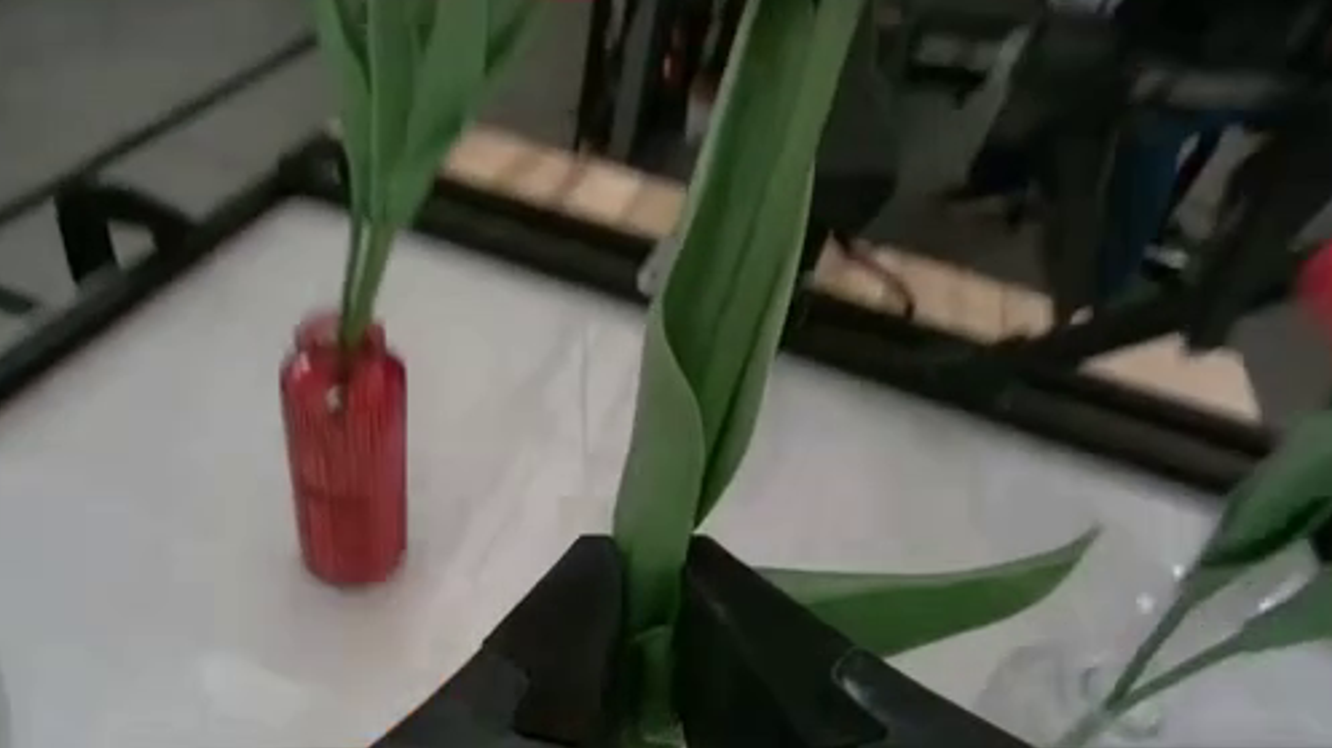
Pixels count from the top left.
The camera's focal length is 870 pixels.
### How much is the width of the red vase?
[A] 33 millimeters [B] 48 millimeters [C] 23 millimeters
B

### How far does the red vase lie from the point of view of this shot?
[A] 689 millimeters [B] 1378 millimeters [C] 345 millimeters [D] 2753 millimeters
C

